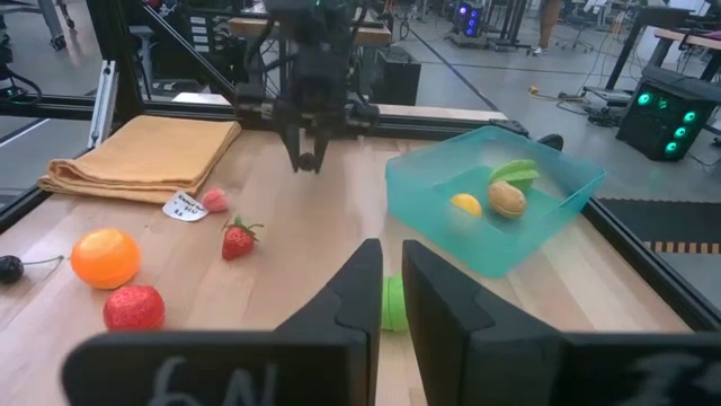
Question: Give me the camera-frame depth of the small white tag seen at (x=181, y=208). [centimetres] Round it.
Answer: About 45 centimetres.

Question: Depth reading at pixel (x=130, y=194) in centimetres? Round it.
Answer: About 45 centimetres.

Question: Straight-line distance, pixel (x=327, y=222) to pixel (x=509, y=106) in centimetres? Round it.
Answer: About 348 centimetres.

